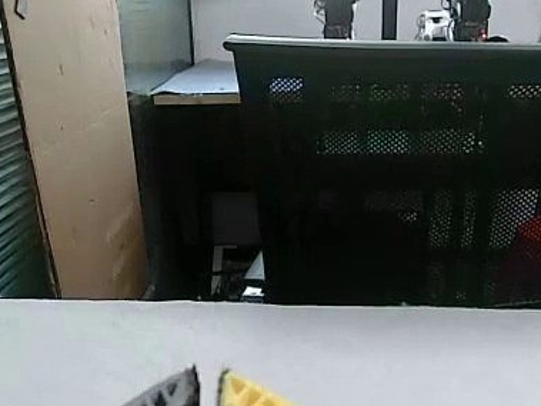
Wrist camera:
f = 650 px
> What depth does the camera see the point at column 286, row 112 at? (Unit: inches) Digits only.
25.1
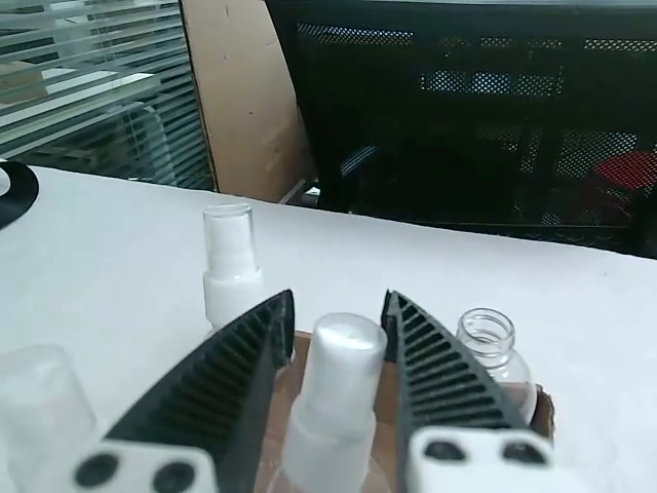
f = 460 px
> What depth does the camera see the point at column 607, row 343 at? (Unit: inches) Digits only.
12.4
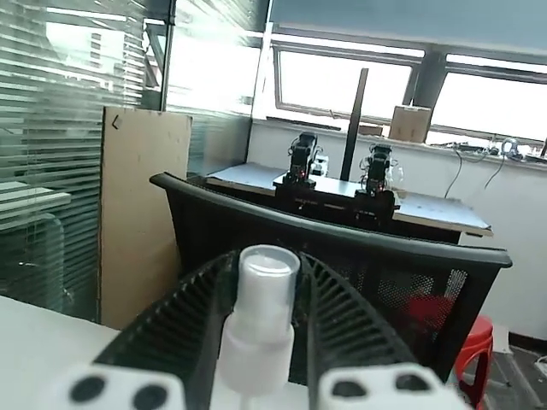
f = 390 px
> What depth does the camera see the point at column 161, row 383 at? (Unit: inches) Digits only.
2.9
